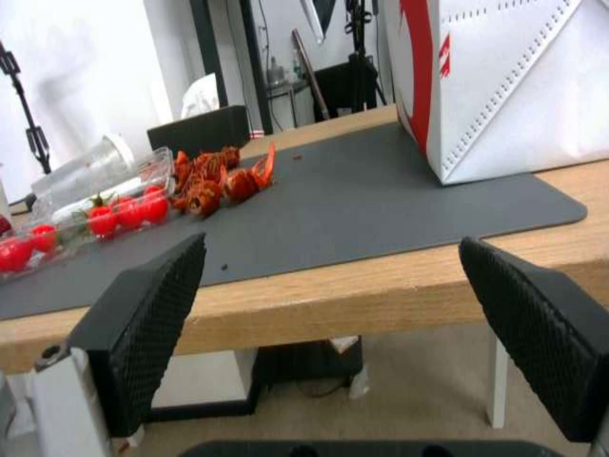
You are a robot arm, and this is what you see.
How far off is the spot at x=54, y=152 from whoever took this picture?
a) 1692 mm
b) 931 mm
b)
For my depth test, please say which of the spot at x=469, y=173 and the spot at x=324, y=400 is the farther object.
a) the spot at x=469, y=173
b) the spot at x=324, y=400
b)
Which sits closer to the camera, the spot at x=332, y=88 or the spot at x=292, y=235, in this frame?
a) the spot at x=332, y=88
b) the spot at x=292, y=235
b)
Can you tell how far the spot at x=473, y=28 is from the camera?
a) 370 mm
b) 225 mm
b)
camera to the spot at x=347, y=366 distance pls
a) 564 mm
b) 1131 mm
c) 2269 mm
b)
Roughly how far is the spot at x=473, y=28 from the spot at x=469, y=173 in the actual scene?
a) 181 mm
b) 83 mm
b)
